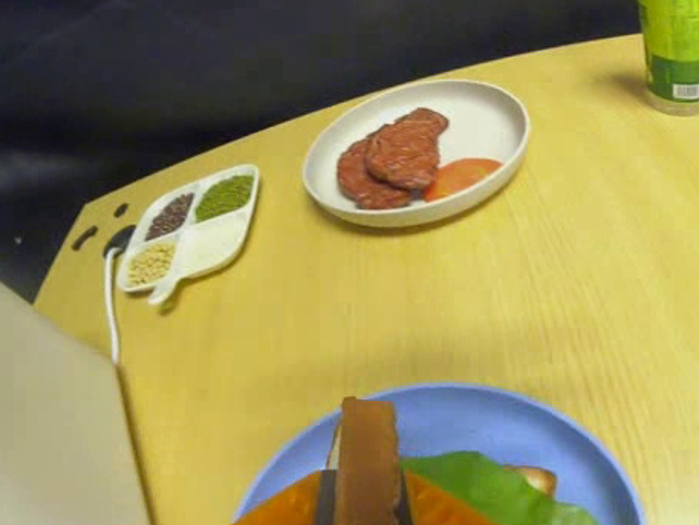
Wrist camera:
Tell me the distance from the camera to the spot at [5, 441]. No need to be exact.
about 8 inches
What's nearer the camera in this picture, the green bottle at [670, 14] or the blue plate at [502, 423]?
the blue plate
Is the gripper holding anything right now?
Yes, it seems to be holding a brown, bread-like slice between its orange fingers.
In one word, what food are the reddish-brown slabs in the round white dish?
Meat
Now find how far the spot at pixel [578, 230] is from the blue plate at [502, 423]. No need to be exact.
about 7 inches
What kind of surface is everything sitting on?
Everything is on a light wood-grain tabletop with a curved edge.
What is the distance between the camera and the spot at pixel [375, 238]? No need to be exact.
about 16 inches
